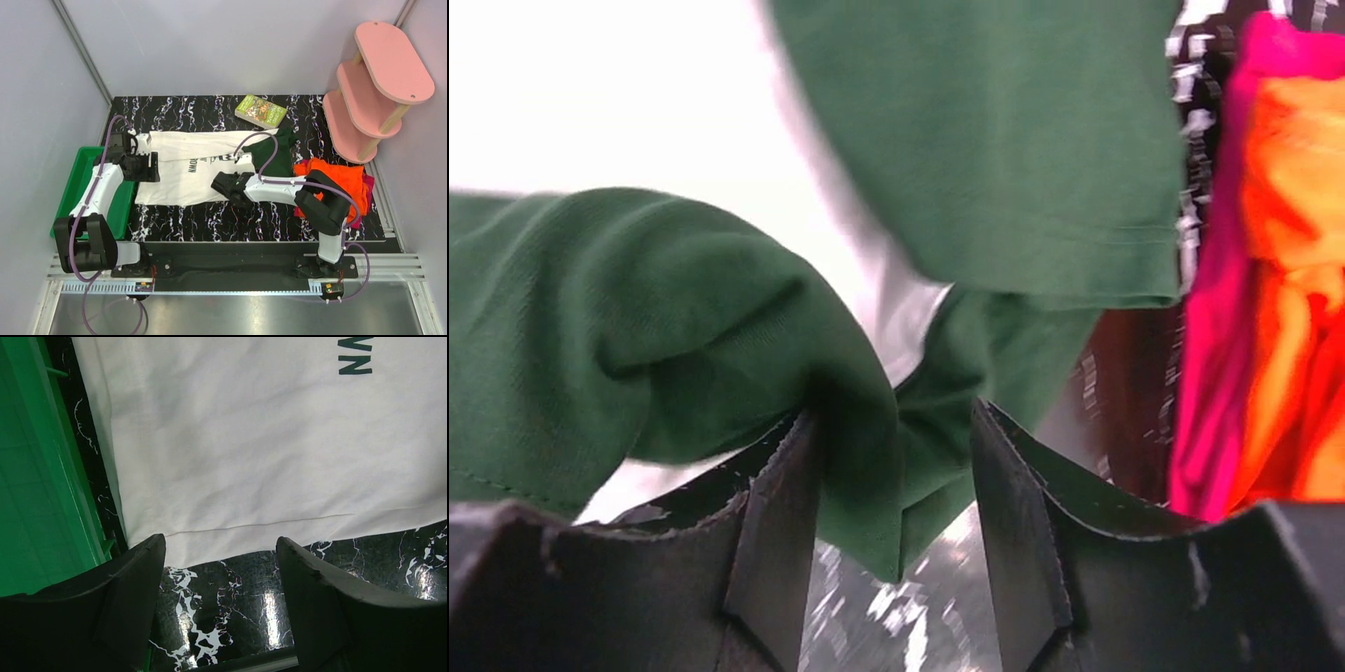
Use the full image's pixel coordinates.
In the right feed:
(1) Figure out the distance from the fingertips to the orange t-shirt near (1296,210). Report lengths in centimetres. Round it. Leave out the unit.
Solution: 15
